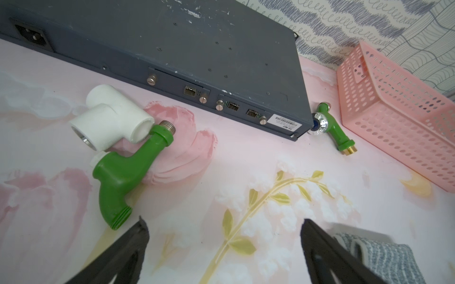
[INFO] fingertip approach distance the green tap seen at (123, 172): 58 mm
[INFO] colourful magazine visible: No
